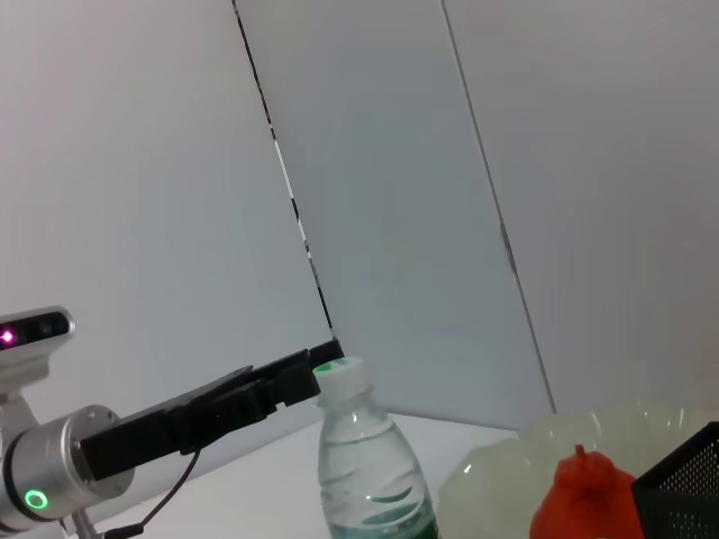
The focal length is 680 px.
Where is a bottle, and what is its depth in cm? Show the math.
Location: (365, 460)
Opposite edges: (318, 462), (408, 444)
Size in pixels = sqrt((408 - 318)^2 + (462 - 444)^2) = 92 px
Physical size: about 5.4 cm
Distance = focal length * physical size / size in pixels = 680 * 5.4 / 92 = 39.9 cm
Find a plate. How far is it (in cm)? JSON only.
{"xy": [506, 473], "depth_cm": 51.3}
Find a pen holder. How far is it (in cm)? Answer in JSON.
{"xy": [685, 484], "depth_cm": 31.3}
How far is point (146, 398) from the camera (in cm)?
86.8
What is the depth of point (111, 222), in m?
0.860
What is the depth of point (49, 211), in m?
0.825
